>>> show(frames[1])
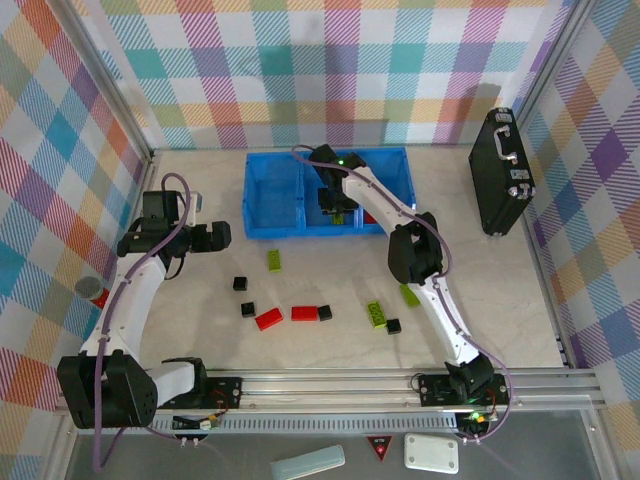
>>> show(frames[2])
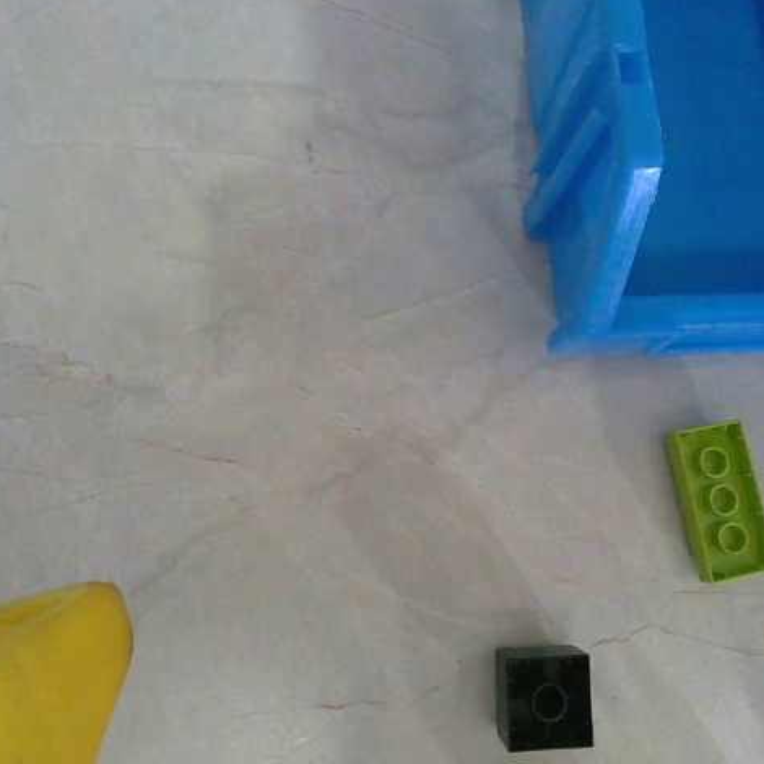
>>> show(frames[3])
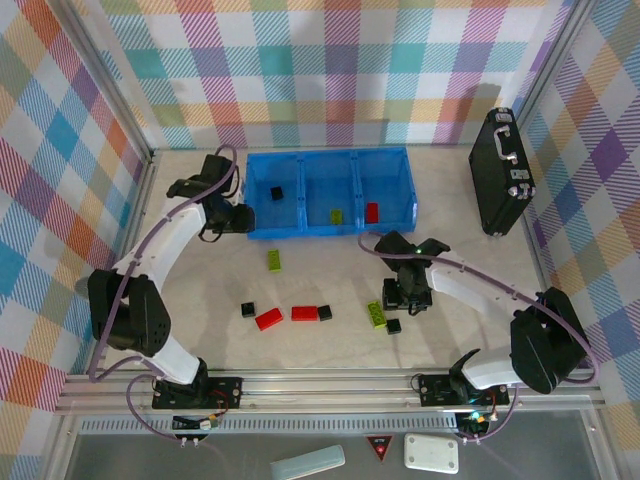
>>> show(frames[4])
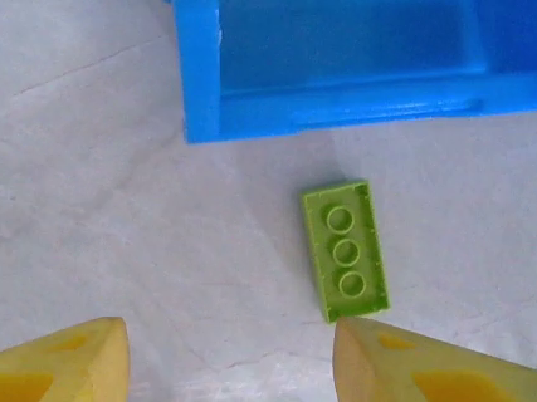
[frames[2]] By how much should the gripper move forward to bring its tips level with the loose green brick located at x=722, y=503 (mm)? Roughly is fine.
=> 151
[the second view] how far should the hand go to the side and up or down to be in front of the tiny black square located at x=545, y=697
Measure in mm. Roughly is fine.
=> 37 to the right and 135 down
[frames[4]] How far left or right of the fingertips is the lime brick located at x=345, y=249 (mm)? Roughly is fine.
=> 56 to the right
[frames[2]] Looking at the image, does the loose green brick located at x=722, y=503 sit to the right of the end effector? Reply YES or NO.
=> YES
